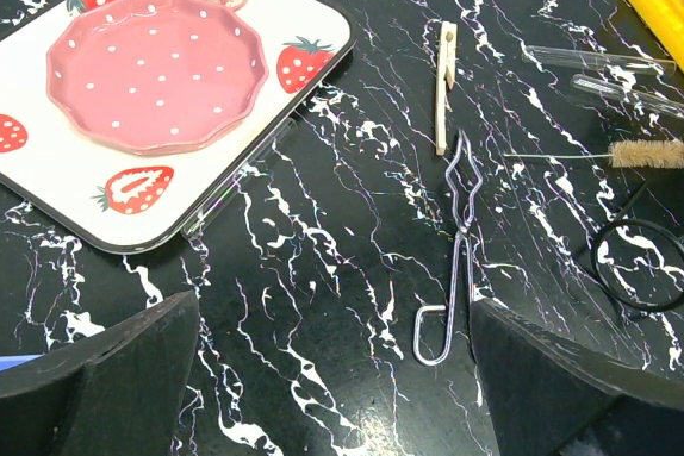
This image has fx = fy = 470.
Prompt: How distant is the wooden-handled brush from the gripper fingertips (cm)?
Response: about 44.6 centimeters

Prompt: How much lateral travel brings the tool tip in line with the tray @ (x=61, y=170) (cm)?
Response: left: 23.6 centimeters

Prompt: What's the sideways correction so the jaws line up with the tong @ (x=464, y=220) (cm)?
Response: right: 10.9 centimeters

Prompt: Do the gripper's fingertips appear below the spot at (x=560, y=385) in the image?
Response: no

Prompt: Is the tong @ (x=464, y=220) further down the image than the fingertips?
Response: no

